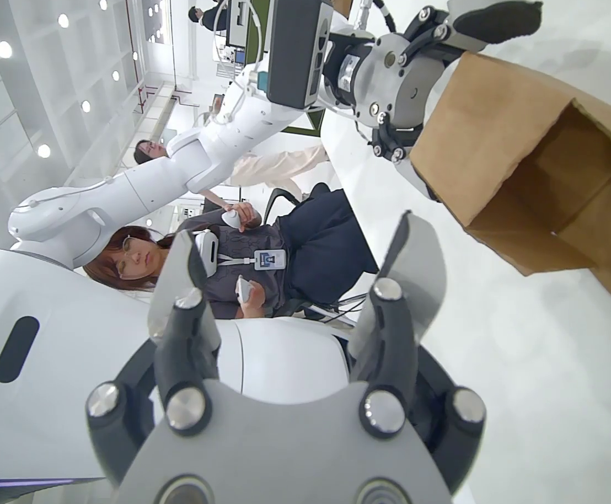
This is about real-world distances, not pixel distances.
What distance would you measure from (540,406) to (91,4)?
732.4cm

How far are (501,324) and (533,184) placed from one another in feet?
0.381

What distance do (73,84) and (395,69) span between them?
6.517 meters

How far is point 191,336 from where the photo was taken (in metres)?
0.074

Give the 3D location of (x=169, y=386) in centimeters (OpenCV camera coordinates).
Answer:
(-3.3, 3.3, 6.3)

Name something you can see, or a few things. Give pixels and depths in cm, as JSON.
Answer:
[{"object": "carton", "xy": [574, 180], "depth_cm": 16.2}]

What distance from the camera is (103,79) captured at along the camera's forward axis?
4835 mm

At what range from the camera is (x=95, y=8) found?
4076 mm

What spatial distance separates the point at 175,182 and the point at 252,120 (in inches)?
9.04

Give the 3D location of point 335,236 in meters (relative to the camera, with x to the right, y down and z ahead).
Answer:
(0.081, -0.043, 0.778)

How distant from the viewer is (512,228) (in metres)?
0.168

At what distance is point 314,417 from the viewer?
6.0cm

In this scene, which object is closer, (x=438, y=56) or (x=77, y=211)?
(x=438, y=56)

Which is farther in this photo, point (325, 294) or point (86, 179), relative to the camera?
point (86, 179)

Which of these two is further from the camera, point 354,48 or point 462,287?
point 462,287

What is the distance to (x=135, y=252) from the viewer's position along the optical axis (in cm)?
82.9

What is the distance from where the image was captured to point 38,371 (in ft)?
0.850

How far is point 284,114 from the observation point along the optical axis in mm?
342
